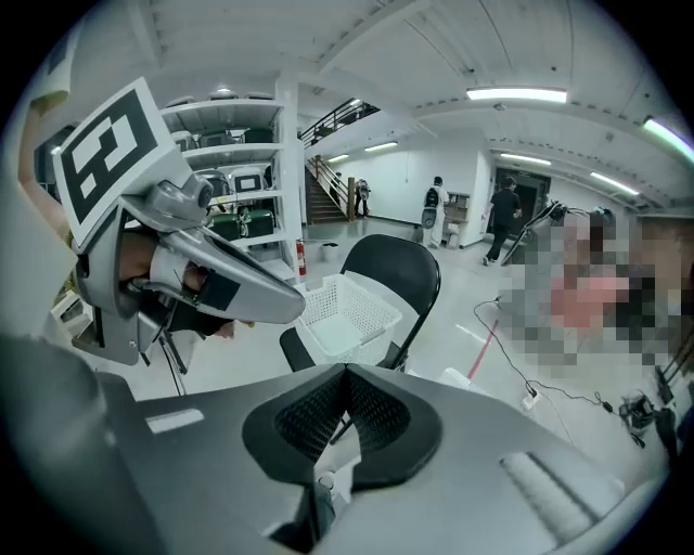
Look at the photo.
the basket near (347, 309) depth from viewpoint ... 70.3 cm.
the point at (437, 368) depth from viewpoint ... 92.1 cm.
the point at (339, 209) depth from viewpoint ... 493.0 cm.
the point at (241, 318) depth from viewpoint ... 9.4 cm.
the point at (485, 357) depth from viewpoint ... 93.6 cm.
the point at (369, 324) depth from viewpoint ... 59.6 cm.
